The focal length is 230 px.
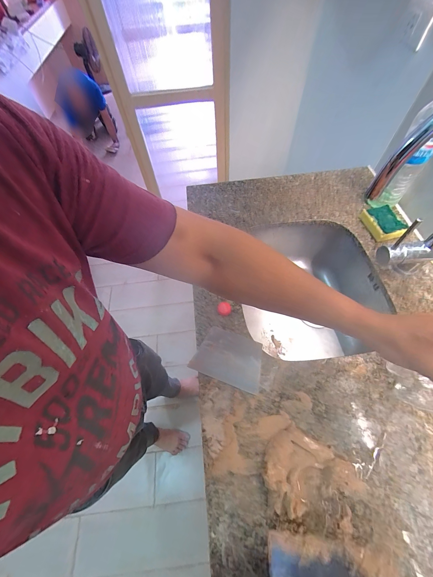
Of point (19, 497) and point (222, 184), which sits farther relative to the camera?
point (222, 184)

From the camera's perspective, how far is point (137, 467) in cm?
113.1

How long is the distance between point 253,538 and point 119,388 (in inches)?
11.84

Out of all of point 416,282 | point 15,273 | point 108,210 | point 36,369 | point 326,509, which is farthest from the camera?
point 416,282

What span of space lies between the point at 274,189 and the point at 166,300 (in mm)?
1071

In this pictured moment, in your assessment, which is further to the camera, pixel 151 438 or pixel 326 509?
pixel 151 438

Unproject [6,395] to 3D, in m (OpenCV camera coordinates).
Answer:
(-0.160, 0.082, 0.174)

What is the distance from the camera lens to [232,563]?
0.327 m

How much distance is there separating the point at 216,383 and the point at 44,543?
146.0cm

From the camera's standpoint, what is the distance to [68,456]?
222 mm

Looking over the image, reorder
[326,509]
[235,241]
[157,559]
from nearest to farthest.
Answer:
[235,241], [326,509], [157,559]

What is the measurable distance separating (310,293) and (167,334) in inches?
49.53

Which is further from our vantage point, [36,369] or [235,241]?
[235,241]

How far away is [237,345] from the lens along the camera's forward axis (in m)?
0.480

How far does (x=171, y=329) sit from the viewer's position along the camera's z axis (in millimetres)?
1469

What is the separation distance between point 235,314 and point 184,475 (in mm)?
1049

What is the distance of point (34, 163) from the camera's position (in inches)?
6.49

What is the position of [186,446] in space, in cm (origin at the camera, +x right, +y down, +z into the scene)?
(-15.0, 80.0, 115.3)

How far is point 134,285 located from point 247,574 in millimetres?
1504

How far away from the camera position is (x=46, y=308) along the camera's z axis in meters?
0.187

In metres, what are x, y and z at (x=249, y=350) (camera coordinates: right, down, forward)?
(0.069, 0.129, 0.471)

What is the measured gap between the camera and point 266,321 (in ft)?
2.361

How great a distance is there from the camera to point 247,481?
372 mm
